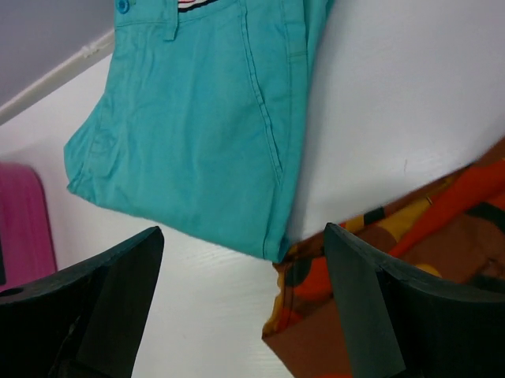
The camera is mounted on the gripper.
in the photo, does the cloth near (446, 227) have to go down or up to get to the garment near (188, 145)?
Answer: up
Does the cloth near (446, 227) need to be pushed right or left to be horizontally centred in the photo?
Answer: left
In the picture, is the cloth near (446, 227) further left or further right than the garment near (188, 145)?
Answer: right
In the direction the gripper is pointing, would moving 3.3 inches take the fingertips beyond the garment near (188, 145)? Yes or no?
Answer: No
